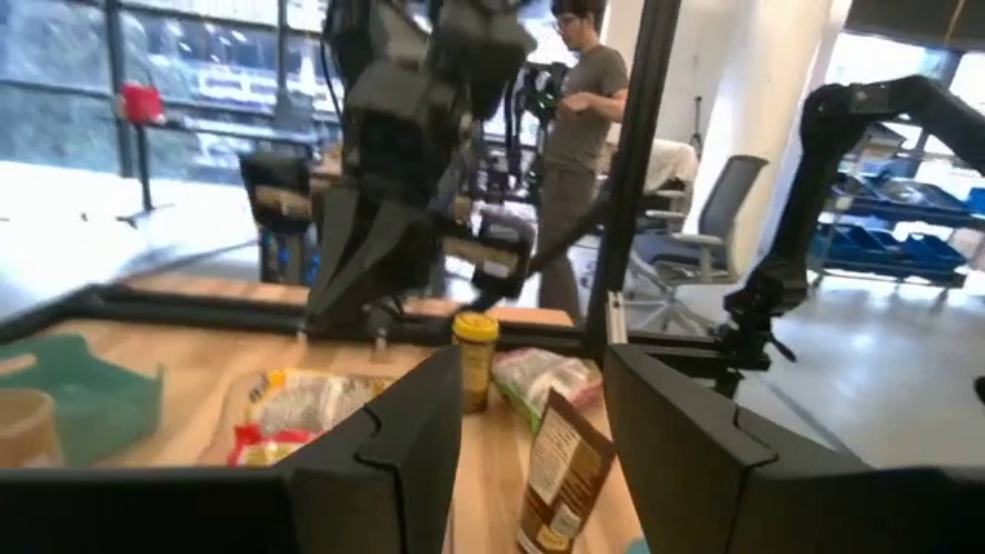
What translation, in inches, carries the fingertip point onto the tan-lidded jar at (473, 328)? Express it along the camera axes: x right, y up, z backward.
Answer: [-1.3, -1.2, -16.9]
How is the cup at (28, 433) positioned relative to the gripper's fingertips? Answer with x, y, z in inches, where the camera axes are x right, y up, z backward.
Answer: [-11.7, -2.9, -7.6]
